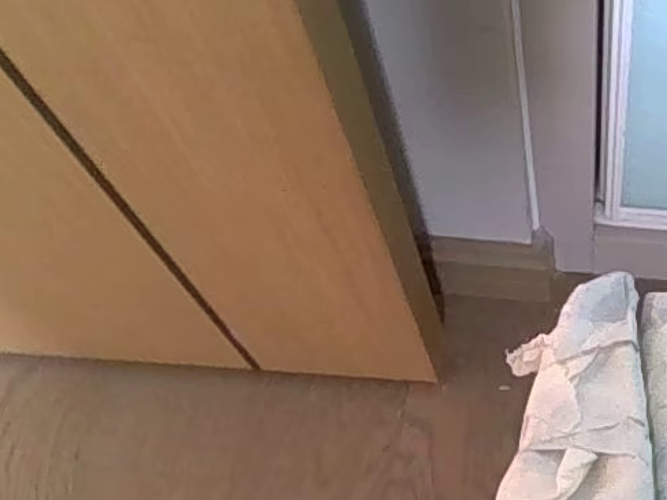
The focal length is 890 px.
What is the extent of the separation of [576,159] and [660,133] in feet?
0.215

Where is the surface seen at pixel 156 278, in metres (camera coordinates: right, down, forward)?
(-0.117, 0.021, 0.662)

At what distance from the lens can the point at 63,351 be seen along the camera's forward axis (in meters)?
0.831

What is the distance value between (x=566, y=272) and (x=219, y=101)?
41.3 centimetres

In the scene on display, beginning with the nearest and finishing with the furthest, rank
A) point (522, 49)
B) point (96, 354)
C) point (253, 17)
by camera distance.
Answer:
1. point (253, 17)
2. point (522, 49)
3. point (96, 354)

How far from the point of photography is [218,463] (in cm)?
77.6

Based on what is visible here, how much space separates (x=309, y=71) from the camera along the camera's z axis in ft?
1.426

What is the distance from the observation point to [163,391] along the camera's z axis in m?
0.824

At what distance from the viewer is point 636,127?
0.634 meters

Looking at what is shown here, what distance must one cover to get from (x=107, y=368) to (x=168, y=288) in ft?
0.679

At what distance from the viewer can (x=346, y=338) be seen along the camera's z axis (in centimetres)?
69.2

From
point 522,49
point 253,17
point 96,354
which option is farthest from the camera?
point 96,354

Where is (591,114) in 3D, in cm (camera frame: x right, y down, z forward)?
(17.9, -9.6, 60.9)

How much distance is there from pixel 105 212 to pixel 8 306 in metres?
0.211

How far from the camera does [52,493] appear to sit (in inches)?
31.50

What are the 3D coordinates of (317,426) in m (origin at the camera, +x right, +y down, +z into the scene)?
(-0.011, 0.151, 0.770)

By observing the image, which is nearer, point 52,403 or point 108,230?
point 108,230

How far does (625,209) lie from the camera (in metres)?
0.724

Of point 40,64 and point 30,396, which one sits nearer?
point 40,64

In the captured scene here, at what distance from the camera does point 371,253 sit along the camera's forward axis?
573 millimetres

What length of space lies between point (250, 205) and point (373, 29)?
131mm

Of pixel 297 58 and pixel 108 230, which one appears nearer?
pixel 297 58

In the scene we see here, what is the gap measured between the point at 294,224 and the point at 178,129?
93 millimetres
